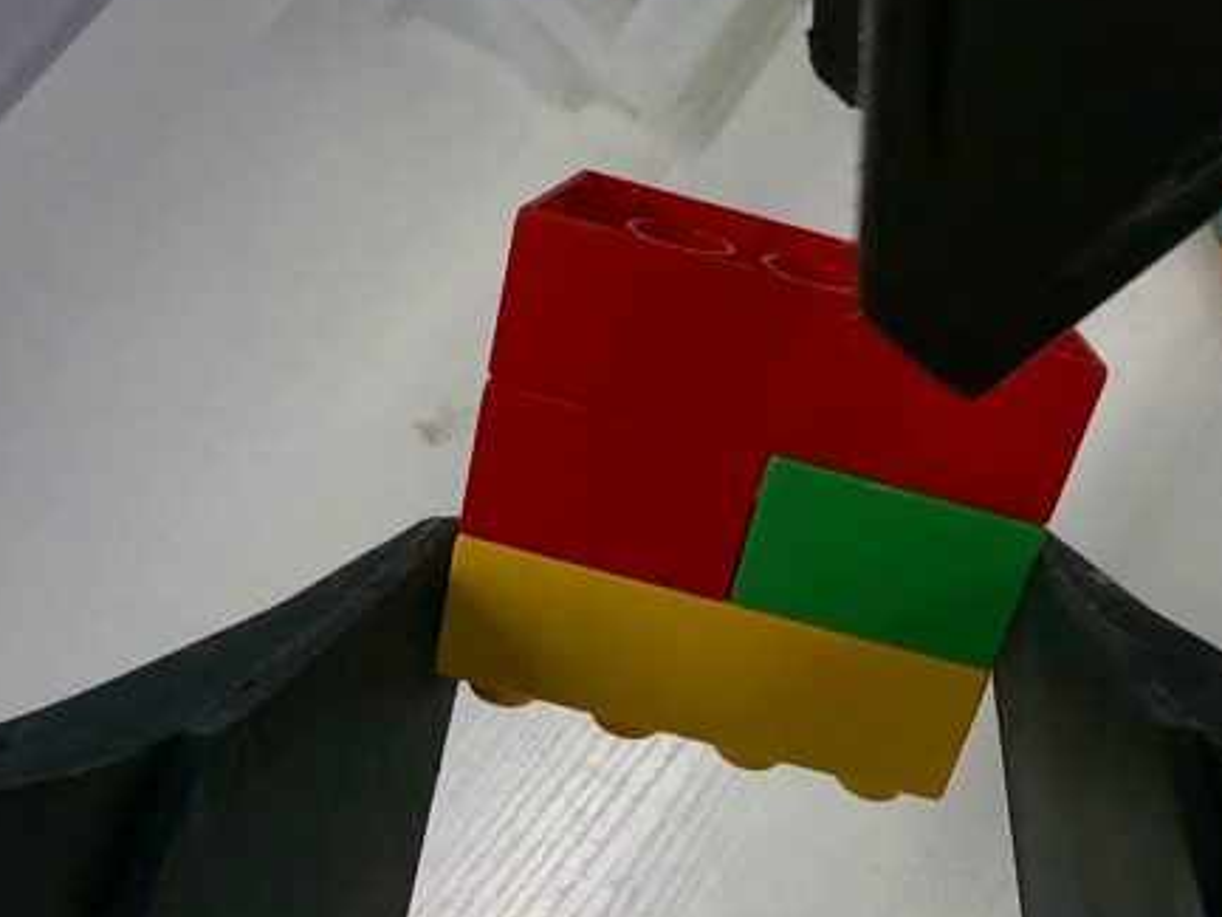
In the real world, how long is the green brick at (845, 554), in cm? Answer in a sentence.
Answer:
The longest measurement of the green brick at (845, 554) is around 3.1 cm.
